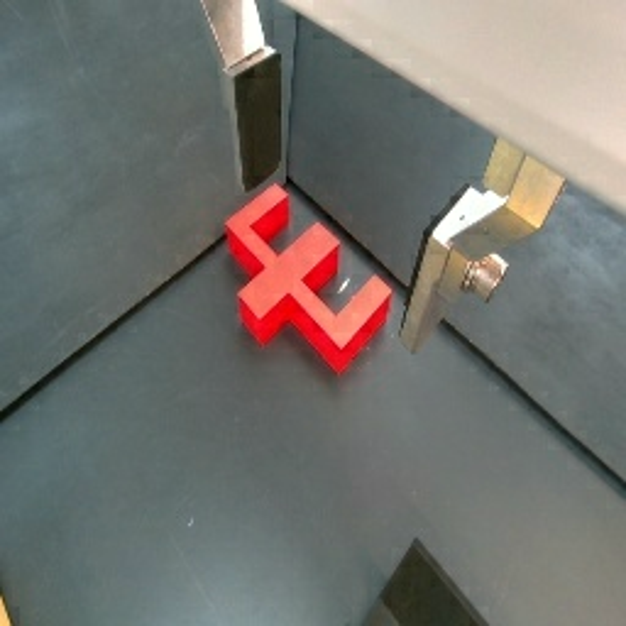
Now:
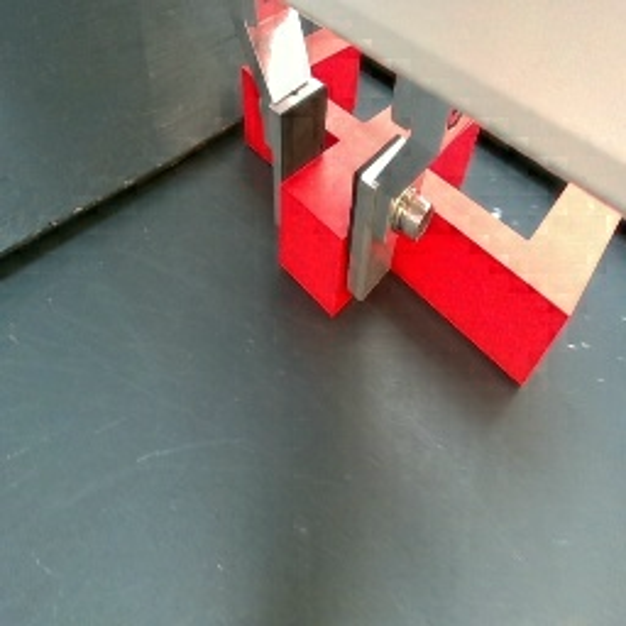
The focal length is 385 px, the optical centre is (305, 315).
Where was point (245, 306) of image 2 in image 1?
[222, 337]
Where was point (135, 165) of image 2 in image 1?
[174, 268]
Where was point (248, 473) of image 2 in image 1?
[219, 404]
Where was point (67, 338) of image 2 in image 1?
[148, 351]
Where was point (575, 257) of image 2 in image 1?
[359, 319]
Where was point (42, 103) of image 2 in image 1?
[135, 248]
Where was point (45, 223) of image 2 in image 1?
[136, 300]
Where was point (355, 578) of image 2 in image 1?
[254, 440]
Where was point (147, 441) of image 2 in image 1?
[181, 392]
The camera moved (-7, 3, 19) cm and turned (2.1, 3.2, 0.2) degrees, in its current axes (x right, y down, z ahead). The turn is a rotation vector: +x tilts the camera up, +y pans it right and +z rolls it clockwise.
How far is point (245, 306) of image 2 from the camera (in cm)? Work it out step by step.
Match in image 1: (222, 337)
Lens distortion: small
With the camera's turn undone = (222, 337) rotated by (-2.1, -3.2, -0.2) degrees = (199, 352)
Shift in x = 199 − 245 = -46 px
Pixels from centre = 199 − 305 = -106 px
Depth = (focal length × move right − pixels from centre × move ahead) ÷ shift = (385 × (-7) − (-106) × 19) ÷ (-46) = (-2695 − (-2014)) ÷ (-46) = -681 ÷ (-46) = 14.8 cm
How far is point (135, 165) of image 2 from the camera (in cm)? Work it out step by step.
Match in image 1: (174, 268)
Lens distortion: small, but non-square pixels can throw off triangulation
Depth ≈ 16.9 cm
